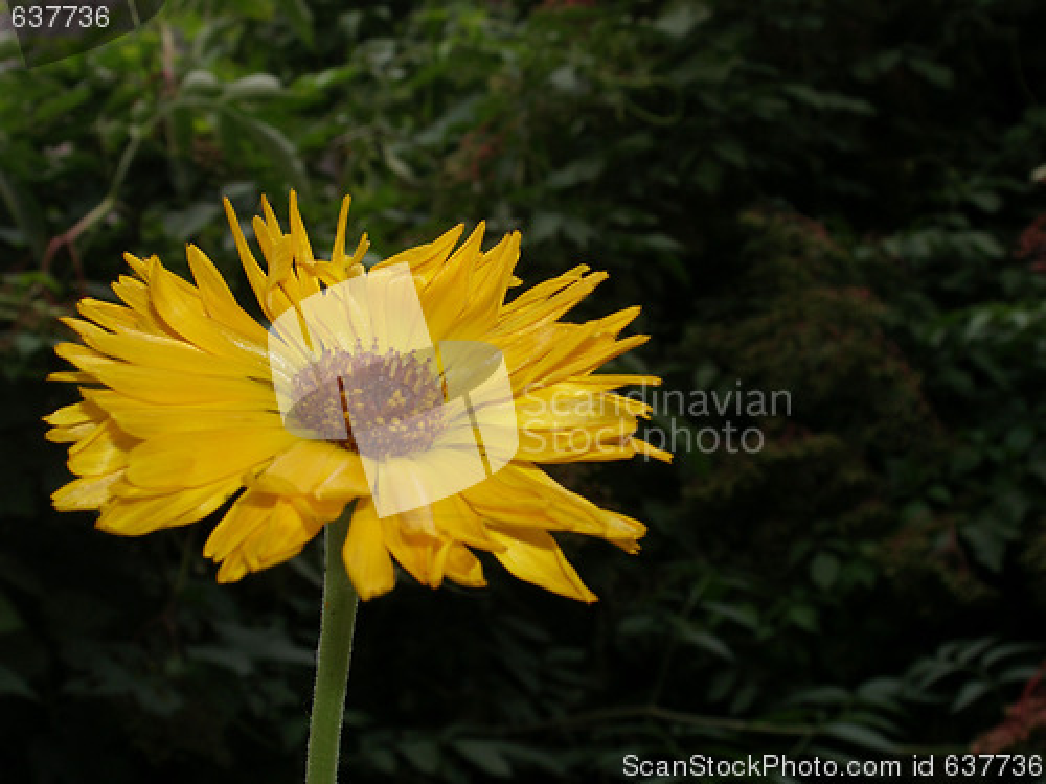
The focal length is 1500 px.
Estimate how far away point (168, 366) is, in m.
0.169
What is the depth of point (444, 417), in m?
0.186
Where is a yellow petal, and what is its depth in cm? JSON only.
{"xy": [203, 456], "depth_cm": 16.0}
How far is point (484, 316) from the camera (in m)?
0.185
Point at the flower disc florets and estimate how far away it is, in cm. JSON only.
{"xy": [371, 400], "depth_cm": 18.7}
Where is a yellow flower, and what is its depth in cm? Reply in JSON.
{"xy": [293, 479], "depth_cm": 15.7}
